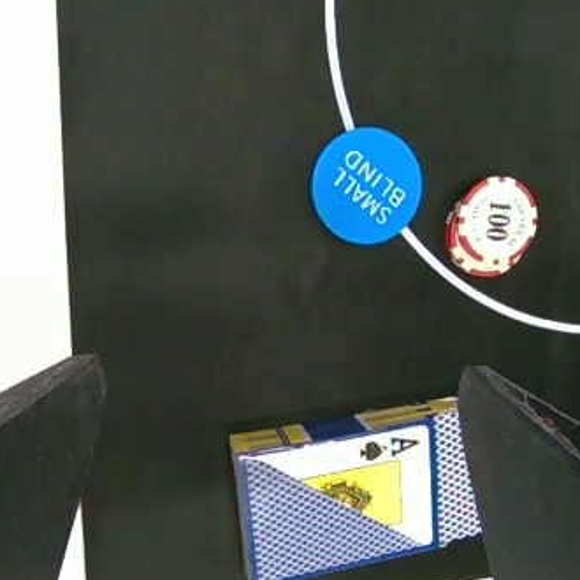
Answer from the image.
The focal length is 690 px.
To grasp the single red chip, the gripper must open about 4.7 centimetres.
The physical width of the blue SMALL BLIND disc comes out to 5.0 centimetres.
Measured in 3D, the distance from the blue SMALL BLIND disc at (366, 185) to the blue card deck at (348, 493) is 13.5 centimetres.
